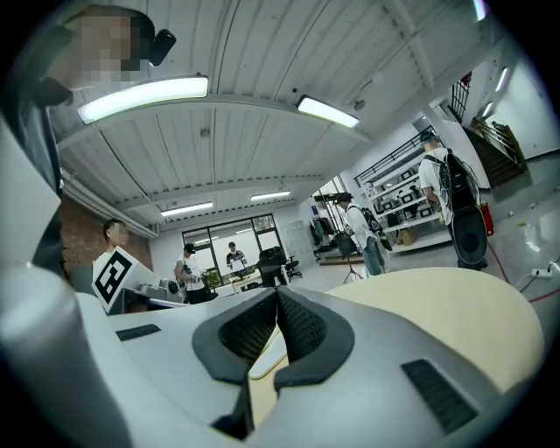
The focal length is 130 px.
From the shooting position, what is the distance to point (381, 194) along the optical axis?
2.440 m

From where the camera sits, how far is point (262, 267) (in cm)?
219.4

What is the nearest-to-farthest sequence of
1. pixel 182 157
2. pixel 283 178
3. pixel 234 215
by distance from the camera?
pixel 182 157 < pixel 283 178 < pixel 234 215

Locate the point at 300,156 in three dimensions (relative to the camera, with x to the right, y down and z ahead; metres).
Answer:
(0.606, -1.602, 2.966)

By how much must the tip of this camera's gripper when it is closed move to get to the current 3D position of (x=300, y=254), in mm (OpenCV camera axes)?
(972, 1165, 4846)

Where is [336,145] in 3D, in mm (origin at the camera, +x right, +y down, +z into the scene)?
(1524, -1921, 2865)

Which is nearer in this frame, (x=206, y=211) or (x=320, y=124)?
(x=320, y=124)

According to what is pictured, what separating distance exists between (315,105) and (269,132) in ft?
3.050

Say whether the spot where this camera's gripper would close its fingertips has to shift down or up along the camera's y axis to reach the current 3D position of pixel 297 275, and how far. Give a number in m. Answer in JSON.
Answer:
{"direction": "down", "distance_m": 1.681}

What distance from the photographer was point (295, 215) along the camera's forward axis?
544.3 centimetres

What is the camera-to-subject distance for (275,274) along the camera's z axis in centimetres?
230.8

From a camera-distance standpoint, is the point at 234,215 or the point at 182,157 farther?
the point at 234,215

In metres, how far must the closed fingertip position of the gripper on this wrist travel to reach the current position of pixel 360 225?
2.071

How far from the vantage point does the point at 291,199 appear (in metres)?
5.508

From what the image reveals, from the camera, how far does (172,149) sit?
60.98 inches

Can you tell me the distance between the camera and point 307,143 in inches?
99.68

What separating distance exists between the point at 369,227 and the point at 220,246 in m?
4.444

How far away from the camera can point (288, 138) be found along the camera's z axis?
226.3 cm

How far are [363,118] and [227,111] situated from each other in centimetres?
267.0

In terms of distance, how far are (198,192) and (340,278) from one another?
148.80 inches

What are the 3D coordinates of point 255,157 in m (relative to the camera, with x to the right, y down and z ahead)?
(-0.412, -1.329, 2.508)

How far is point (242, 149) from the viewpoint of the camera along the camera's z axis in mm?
2171

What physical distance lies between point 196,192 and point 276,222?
311.6cm

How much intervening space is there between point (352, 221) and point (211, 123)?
8.067 feet

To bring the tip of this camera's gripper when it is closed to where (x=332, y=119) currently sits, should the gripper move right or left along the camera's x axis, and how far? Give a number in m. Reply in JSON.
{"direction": "right", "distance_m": 0.830}

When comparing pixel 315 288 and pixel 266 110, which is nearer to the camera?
pixel 266 110

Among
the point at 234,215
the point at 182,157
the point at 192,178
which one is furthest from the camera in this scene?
the point at 234,215
